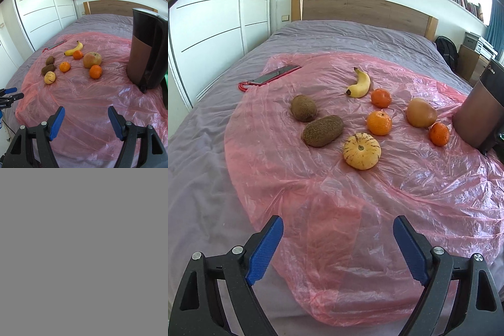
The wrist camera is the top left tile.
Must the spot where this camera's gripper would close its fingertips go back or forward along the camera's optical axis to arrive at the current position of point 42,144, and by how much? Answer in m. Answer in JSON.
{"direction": "back", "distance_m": 0.084}

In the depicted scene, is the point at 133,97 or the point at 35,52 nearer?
the point at 133,97

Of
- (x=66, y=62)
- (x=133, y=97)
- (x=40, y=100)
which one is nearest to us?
(x=133, y=97)

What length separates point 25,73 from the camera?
1.344 ft

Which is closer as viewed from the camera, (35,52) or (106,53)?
(106,53)

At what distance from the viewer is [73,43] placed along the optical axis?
45.6 cm

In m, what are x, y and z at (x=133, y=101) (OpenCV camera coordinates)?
(0.132, 0.047, 0.182)

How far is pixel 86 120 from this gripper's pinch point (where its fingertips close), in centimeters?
7.0

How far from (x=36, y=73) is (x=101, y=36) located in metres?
0.437

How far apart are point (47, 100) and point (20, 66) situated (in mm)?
543

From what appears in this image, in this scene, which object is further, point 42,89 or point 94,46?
point 94,46

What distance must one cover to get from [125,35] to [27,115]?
746 millimetres

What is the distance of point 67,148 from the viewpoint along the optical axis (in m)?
0.142

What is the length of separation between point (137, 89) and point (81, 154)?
235 millimetres

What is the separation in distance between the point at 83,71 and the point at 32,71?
0.312m

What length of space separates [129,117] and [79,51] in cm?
32.6

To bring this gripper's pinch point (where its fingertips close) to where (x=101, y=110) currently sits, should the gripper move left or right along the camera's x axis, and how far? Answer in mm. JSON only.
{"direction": "right", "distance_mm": 39}

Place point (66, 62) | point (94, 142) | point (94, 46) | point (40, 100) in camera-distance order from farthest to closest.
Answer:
point (94, 46) > point (66, 62) > point (40, 100) > point (94, 142)

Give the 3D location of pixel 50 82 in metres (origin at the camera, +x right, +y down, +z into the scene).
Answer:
(-0.128, -0.008, 0.289)

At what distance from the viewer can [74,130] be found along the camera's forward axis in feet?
0.545

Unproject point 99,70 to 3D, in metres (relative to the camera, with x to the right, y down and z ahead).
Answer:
(0.051, -0.045, 0.256)

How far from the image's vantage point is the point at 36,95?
259mm

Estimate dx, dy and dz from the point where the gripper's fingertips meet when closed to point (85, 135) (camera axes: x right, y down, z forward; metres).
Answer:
(-0.001, 0.076, 0.027)

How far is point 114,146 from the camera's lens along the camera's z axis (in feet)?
0.408

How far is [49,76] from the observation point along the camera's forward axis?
287 mm

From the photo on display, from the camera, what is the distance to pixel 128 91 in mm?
203

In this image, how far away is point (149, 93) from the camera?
0.606 feet
